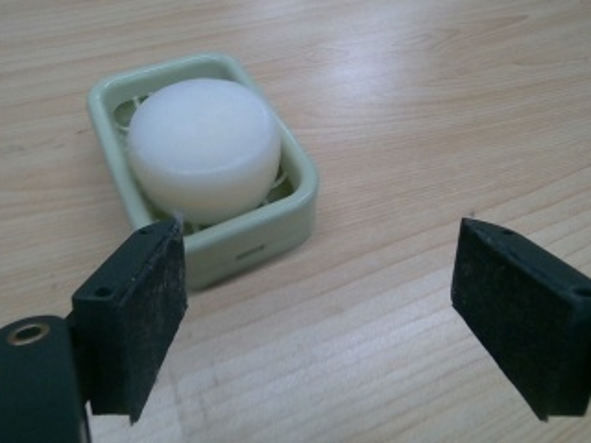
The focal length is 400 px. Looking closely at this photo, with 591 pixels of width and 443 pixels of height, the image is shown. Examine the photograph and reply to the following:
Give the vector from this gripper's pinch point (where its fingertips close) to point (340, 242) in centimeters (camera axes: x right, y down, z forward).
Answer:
(1.8, 0.3, 8.9)

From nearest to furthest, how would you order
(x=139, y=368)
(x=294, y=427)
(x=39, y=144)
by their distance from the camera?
(x=139, y=368) → (x=294, y=427) → (x=39, y=144)

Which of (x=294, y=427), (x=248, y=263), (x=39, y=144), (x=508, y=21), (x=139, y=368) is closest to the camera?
(x=139, y=368)

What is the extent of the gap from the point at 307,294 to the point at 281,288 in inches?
0.48

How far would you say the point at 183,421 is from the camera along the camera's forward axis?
15.1 cm

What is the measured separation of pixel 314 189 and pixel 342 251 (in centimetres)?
3.8

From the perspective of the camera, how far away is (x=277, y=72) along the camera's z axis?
0.27m

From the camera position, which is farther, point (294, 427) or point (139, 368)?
point (294, 427)

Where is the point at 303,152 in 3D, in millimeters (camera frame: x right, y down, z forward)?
(4, -33, 191)

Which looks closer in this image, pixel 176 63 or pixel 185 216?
pixel 185 216

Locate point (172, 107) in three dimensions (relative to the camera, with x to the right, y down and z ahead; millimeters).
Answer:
(-52, -48, 165)

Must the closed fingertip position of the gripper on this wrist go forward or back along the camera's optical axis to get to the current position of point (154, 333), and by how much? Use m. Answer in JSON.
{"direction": "back", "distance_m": 0.037}

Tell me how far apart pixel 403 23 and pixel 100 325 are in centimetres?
33.2

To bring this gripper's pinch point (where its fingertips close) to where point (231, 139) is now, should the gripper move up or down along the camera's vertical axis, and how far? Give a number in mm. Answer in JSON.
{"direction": "up", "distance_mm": 40}

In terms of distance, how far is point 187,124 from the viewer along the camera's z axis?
16.1 cm

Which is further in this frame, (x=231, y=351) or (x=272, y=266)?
(x=272, y=266)

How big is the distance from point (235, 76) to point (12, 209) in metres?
0.14

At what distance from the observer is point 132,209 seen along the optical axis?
165 mm

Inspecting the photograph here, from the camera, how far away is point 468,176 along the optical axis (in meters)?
0.23

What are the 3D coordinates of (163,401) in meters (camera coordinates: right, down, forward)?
(-0.052, 0.071, 0.155)

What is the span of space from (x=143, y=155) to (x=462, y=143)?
0.19 metres

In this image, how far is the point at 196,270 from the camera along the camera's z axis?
0.17 meters

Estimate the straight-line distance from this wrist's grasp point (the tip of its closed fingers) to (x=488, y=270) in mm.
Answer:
46

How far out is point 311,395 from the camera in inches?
6.34

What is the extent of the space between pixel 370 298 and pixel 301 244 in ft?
0.14

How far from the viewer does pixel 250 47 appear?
0.29 metres

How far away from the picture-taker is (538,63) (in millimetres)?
303
